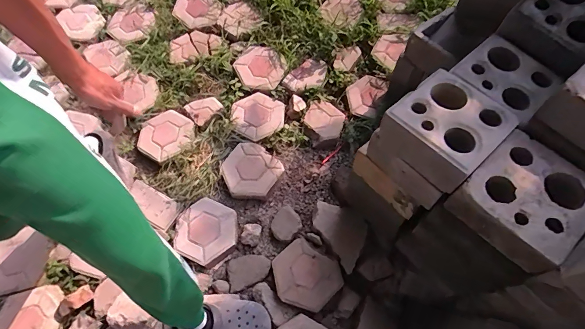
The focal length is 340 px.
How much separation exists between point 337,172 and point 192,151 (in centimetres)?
52.3

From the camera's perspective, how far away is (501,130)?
679 mm

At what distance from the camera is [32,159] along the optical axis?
0.406m

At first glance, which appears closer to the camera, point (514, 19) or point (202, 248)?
point (514, 19)

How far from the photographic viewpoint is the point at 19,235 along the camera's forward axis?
108.9 cm

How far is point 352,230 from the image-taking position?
1.002m

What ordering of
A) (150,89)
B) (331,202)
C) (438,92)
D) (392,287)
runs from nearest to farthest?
(438,92) → (392,287) → (331,202) → (150,89)

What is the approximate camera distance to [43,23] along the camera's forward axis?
1.364 ft

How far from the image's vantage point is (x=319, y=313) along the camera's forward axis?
3.249 feet

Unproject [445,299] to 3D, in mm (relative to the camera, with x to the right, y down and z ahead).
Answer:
(411, 362, 901)

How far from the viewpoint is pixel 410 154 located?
69.9 centimetres

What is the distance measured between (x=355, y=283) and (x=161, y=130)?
85.9 centimetres

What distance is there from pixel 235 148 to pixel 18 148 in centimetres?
80.1

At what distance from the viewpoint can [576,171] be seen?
24.89 inches

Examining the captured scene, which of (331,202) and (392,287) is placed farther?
(331,202)

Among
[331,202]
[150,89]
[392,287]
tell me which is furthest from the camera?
[150,89]

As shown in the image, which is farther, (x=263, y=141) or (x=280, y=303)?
(x=263, y=141)

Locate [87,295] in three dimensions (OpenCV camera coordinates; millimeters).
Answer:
(-630, 402, 1030)

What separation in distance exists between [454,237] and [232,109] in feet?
2.849

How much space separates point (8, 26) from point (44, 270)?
0.931 m

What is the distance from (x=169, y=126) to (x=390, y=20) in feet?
3.282

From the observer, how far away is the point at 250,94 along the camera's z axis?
4.223ft

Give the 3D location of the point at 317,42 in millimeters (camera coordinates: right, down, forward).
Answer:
(99, -479, 1320)
